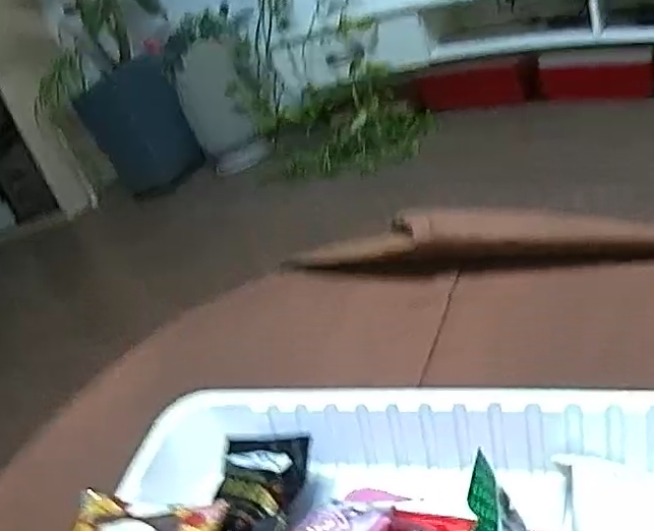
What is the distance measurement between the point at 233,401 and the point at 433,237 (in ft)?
0.470

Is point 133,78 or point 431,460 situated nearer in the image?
point 431,460

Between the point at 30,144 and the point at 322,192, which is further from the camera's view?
the point at 30,144

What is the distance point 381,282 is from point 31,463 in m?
0.268

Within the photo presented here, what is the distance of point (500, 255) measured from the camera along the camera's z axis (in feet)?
1.123

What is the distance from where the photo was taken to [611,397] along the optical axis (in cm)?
19.7

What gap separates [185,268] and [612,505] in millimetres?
1669

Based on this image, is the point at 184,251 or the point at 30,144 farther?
the point at 30,144

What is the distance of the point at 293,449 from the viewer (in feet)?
0.790

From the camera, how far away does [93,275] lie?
2.085 meters

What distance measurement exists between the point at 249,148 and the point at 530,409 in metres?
2.137

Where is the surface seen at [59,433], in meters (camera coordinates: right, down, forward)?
(-0.191, 0.100, 0.397)

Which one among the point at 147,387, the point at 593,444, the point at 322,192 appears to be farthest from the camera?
the point at 322,192

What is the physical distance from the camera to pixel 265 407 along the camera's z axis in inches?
10.58

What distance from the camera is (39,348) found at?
182.7cm

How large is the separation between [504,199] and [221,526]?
1.271 metres

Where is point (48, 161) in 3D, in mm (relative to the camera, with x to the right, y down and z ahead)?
(-1340, -570, 2762)

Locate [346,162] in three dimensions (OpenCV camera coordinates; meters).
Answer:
(0.048, -0.317, 1.908)

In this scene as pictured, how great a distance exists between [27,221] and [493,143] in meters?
2.505

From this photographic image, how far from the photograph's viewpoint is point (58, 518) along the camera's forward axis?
32.5 centimetres

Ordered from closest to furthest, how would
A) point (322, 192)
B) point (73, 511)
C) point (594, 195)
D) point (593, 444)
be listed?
point (593, 444), point (73, 511), point (594, 195), point (322, 192)

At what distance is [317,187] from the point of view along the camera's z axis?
1826mm

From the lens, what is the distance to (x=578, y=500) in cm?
16.3
